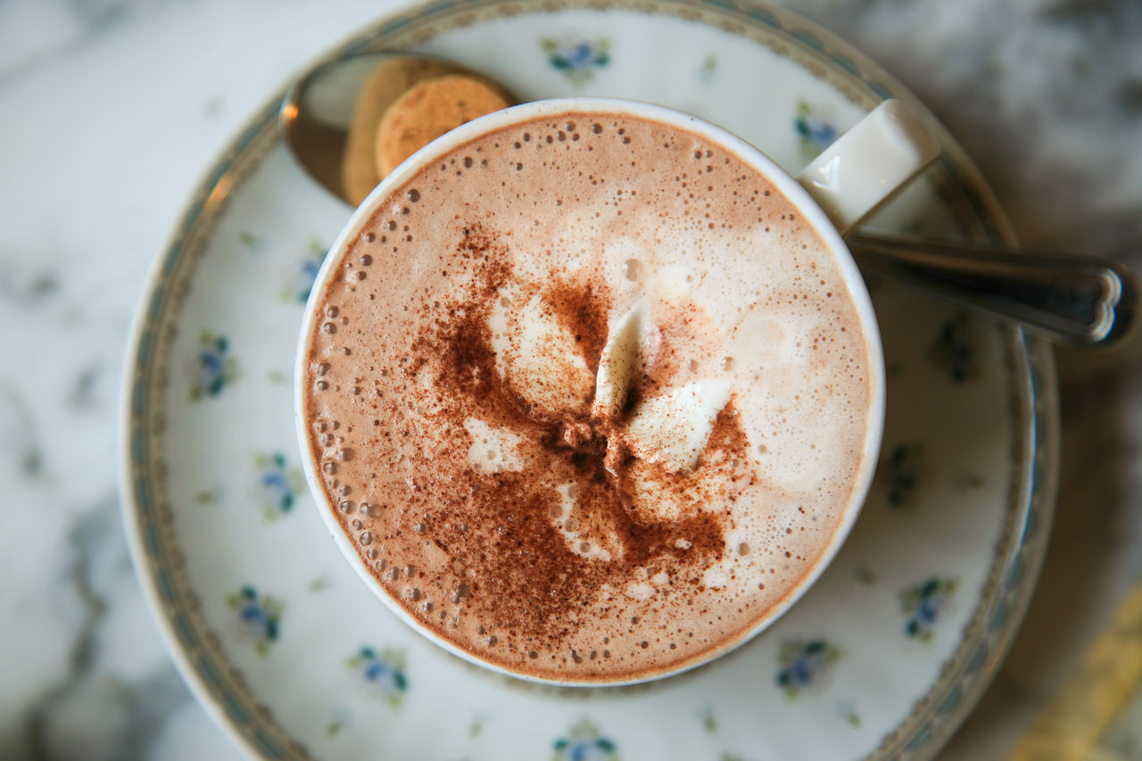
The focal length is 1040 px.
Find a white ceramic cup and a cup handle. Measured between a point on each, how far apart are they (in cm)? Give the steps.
White ceramic cup: pixel (815, 203), depth: about 15.6 cm
Cup handle: pixel (869, 163), depth: about 15.5 cm
Gap across the image: about 1.0 cm
Depth gap = 15.6 - 15.5 = 0.1 cm
Total distance = sqrt(gap across the image^2 + depth gap^2) = sqrt(1.0^2 + 0.1^2) = 1.0 cm
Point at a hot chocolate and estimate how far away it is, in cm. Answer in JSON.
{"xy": [587, 395], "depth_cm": 16.6}
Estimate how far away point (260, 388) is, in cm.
20.0
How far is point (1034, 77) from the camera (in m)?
0.212
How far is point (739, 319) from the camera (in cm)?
16.1
